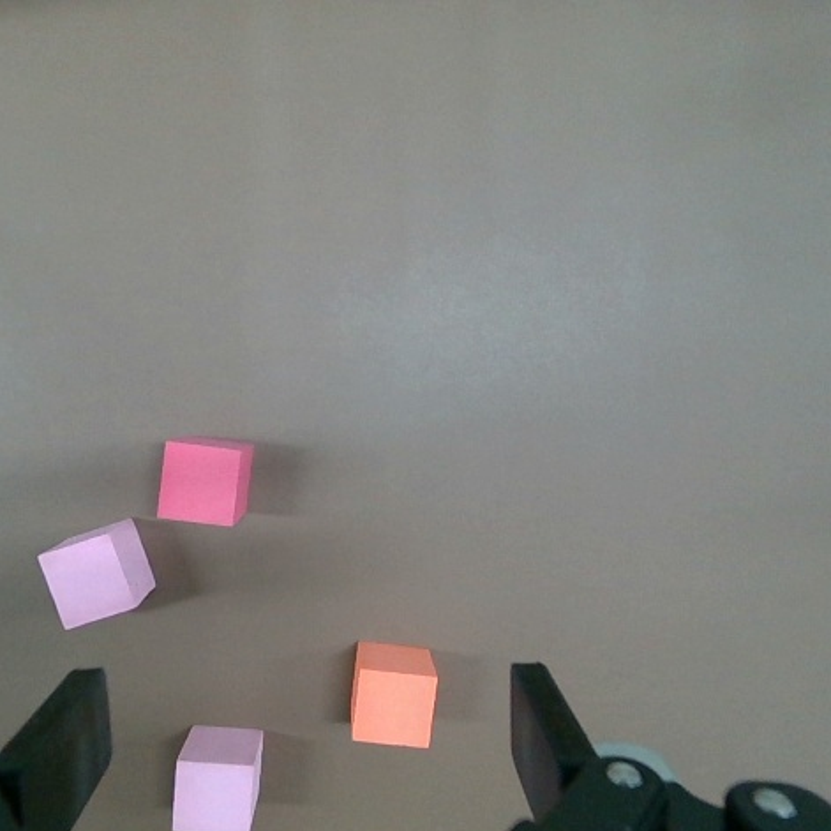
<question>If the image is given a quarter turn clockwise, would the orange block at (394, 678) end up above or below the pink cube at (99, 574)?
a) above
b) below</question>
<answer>b</answer>
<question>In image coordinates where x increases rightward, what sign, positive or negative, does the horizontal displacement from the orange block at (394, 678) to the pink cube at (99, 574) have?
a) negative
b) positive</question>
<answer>a</answer>
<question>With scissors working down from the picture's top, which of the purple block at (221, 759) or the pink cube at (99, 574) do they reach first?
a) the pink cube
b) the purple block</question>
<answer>a</answer>
